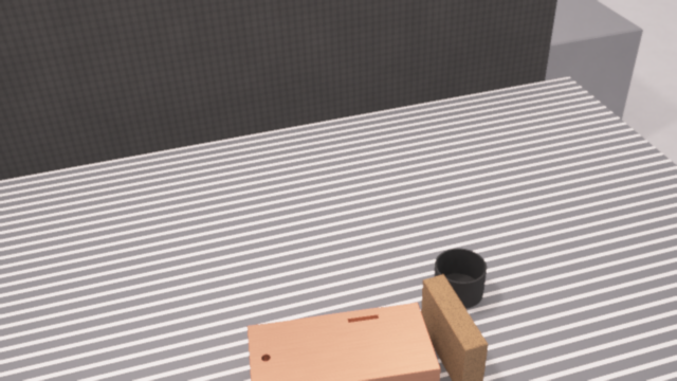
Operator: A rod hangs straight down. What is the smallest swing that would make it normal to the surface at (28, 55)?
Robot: About 90°
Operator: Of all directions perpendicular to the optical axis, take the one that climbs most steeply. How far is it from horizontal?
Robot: About 53°
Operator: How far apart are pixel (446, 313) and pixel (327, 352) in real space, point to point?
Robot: About 10.6 cm
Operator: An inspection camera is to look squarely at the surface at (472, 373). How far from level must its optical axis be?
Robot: About 0°
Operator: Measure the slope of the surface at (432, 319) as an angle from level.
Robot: About 90°
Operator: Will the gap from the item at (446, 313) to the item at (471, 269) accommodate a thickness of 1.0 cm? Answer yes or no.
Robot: Yes
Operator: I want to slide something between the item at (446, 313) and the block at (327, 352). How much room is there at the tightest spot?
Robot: About 1.1 cm
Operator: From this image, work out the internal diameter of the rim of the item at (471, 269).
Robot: About 4.6 cm
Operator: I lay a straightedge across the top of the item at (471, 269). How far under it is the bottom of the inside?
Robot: About 3.2 cm
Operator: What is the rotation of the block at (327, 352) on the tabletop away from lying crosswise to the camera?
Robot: About 9°
